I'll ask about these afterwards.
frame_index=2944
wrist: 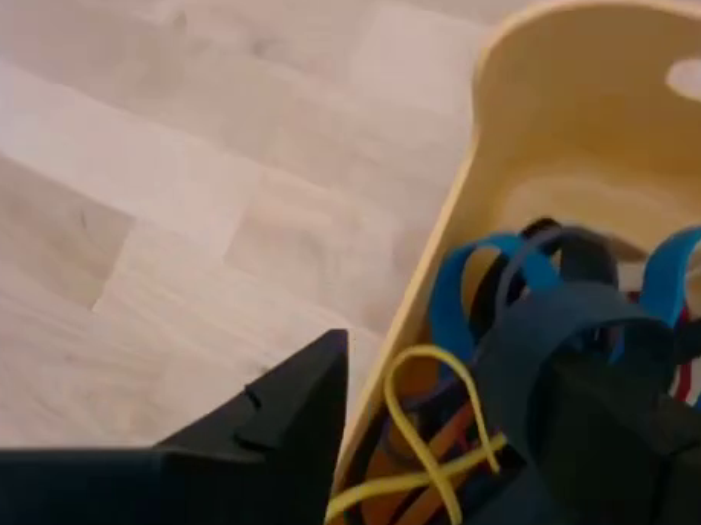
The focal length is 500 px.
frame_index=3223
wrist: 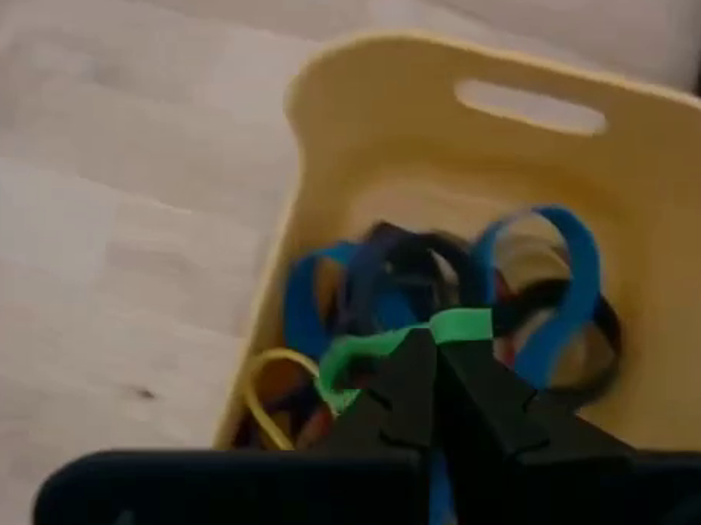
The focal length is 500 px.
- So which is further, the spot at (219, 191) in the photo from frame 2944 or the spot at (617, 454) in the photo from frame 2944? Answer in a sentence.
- As for the spot at (219, 191) in the photo from frame 2944 and the spot at (617, 454) in the photo from frame 2944, the farther away is the spot at (219, 191) in the photo from frame 2944.
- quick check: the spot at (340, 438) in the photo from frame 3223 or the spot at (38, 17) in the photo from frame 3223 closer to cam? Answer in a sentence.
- The spot at (340, 438) in the photo from frame 3223 and the spot at (38, 17) in the photo from frame 3223 differ in depth, and the closer of them is the spot at (340, 438) in the photo from frame 3223.
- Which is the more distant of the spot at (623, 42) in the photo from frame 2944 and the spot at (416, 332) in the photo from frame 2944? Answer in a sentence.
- As for the spot at (623, 42) in the photo from frame 2944 and the spot at (416, 332) in the photo from frame 2944, the farther away is the spot at (416, 332) in the photo from frame 2944.
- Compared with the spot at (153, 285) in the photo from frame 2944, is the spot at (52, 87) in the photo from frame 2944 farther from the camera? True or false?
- true
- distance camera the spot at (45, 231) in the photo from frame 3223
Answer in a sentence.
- Along the camera's viewing axis, the spot at (45, 231) in the photo from frame 3223 is 9.0 inches out.
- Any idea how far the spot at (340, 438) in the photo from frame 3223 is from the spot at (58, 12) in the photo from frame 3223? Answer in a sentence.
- Measured point to point, the spot at (340, 438) in the photo from frame 3223 and the spot at (58, 12) in the photo from frame 3223 are 10.8 inches apart.
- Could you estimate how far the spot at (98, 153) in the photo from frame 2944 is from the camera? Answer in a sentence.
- The distance between the lens and the spot at (98, 153) in the photo from frame 2944 is 9.7 inches.
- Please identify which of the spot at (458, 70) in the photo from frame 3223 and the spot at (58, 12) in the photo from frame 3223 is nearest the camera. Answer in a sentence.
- Comparing how far the spot at (458, 70) in the photo from frame 3223 and the spot at (58, 12) in the photo from frame 3223 are from the camera, the nearer is the spot at (458, 70) in the photo from frame 3223.
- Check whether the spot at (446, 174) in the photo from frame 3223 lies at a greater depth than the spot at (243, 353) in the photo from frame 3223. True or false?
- true
